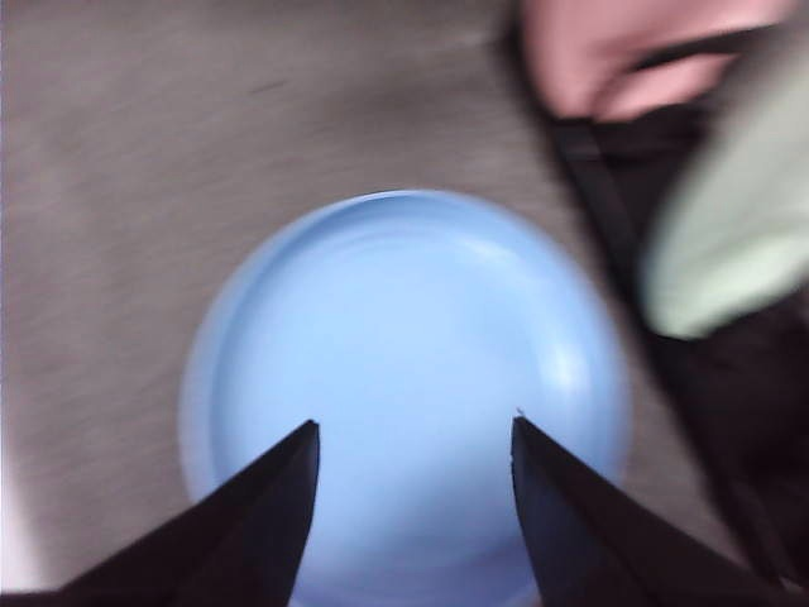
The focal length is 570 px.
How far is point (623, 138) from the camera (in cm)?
33.4
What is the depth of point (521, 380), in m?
0.298
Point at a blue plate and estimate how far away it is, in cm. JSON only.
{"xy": [408, 321], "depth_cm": 28.8}
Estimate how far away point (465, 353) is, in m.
0.293
